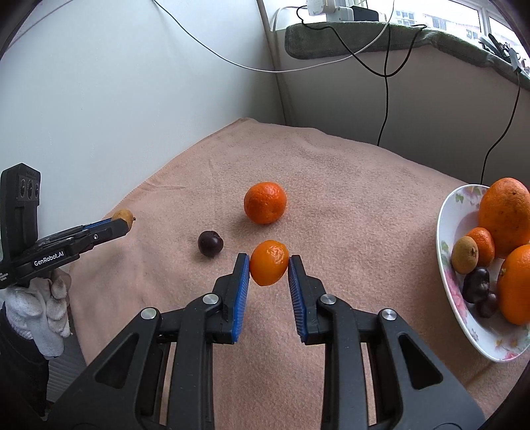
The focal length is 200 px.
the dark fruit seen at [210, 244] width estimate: 2.3 cm
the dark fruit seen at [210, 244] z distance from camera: 17.6 cm
